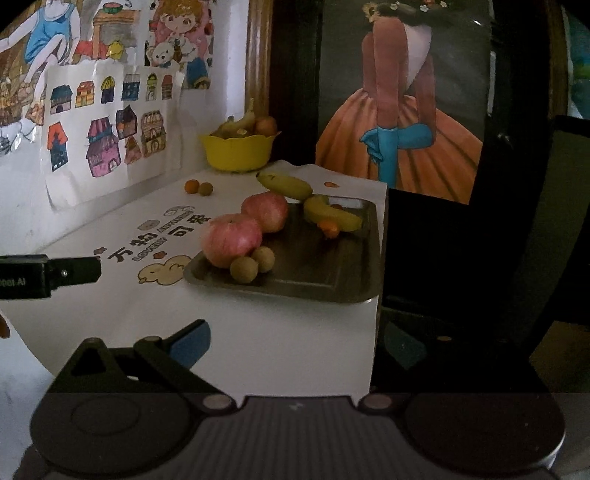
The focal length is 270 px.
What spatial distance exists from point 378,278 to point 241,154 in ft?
1.626

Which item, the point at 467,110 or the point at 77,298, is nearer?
the point at 77,298

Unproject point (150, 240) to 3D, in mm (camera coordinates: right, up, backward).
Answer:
(-211, 23, -355)

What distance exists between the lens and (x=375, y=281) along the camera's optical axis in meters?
0.254

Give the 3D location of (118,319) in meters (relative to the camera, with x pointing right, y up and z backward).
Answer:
(-0.172, -0.061, -0.218)

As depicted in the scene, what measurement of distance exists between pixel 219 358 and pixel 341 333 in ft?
0.341

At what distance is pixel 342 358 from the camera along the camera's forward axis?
8.07 inches

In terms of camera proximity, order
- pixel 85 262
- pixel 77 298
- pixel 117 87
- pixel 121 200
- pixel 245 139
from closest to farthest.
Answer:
pixel 85 262
pixel 77 298
pixel 117 87
pixel 121 200
pixel 245 139

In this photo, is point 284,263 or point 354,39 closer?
point 284,263

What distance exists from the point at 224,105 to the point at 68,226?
583 millimetres

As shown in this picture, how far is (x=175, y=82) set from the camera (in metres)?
0.509

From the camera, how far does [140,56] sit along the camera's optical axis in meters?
0.383

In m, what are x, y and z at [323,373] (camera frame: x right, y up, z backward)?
(0.020, -0.088, -0.192)

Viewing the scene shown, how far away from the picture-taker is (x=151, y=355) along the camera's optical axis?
0.241ft

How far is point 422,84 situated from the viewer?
0.704 m

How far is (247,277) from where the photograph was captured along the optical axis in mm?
266

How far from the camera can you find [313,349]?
21.3cm

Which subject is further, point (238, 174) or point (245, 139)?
point (238, 174)

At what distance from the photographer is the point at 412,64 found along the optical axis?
679mm

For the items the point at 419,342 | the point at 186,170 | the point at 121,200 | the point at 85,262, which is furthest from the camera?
the point at 186,170

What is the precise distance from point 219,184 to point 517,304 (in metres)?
0.885

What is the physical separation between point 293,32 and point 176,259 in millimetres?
879

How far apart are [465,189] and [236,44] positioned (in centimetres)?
90.4
